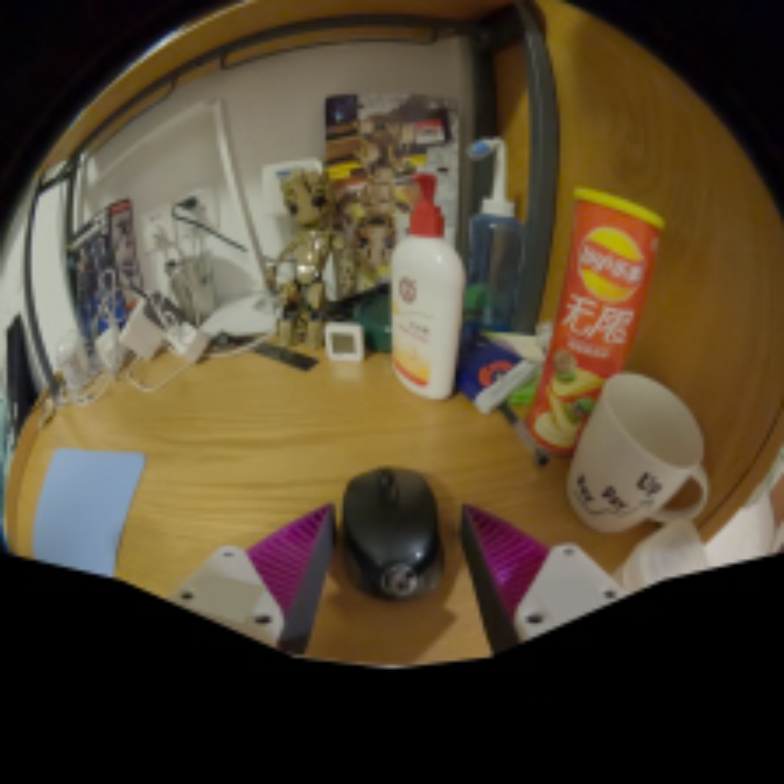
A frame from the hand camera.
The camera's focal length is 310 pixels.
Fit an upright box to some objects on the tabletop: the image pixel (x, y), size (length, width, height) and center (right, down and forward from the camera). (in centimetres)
1. black computer mouse: [390, 516], [8.2, 5.4, 4.1], [-0.1, 8.7, 17.1] cm

